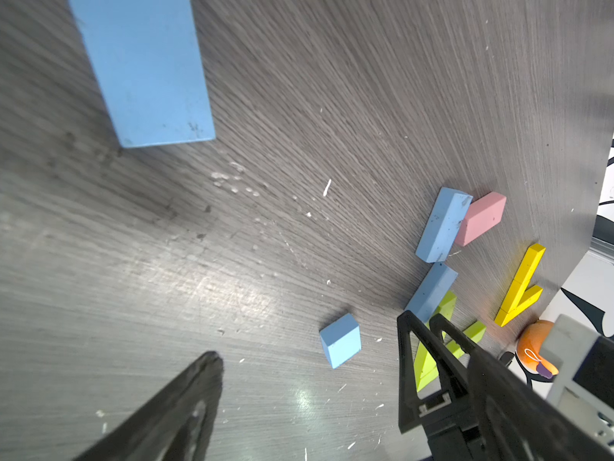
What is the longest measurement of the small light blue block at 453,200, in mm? 60
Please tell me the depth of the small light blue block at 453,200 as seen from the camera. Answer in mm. 202
